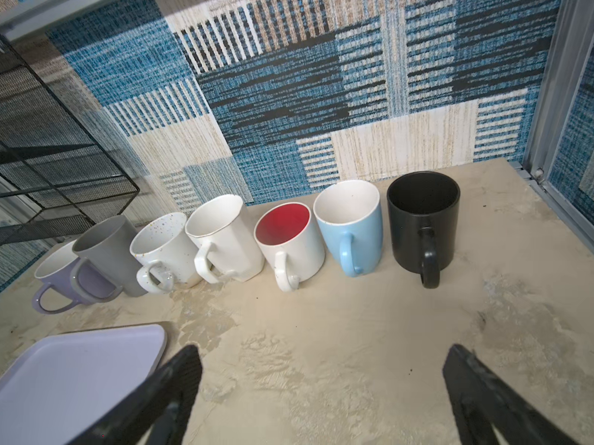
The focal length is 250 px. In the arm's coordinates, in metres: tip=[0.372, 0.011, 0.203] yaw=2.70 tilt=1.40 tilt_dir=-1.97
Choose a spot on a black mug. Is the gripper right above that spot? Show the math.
Black mug: at (424, 223)
Going straight down, the gripper lands: below the picture
Offset right in the picture ≈ 0.090 m
Offset up in the picture ≈ 0.164 m
Picture right, in the arm's axes = (cos(yaw), sin(yaw)) = (cos(2.70), sin(2.70)) = (-0.904, 0.427)
Picture up, in the arm's axes = (-sin(yaw), cos(yaw)) = (-0.427, -0.904)
Move = offset right · picture right + offset up · picture up = 0.090 · (-0.904, 0.427) + 0.164 · (-0.427, -0.904) = (-0.151, -0.110) m
New position = tip + move = (0.372, 0.011) + (-0.151, -0.110) = (0.221, -0.099) m
Length of the move = √((-0.151)² + (-0.110)²) = 0.187 m
Lined up (within 0.02 m)? 0.187 ≥ 0.02, so no
